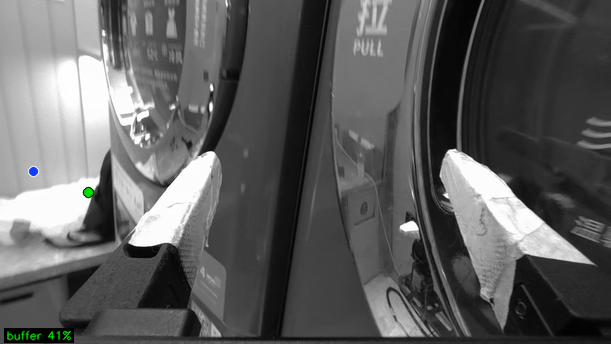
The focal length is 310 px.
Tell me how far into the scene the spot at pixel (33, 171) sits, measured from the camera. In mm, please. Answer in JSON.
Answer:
{"answer_mm": 1097}
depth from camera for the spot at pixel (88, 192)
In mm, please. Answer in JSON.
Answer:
{"answer_mm": 1092}
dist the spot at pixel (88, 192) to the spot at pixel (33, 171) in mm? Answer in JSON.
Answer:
{"answer_mm": 214}
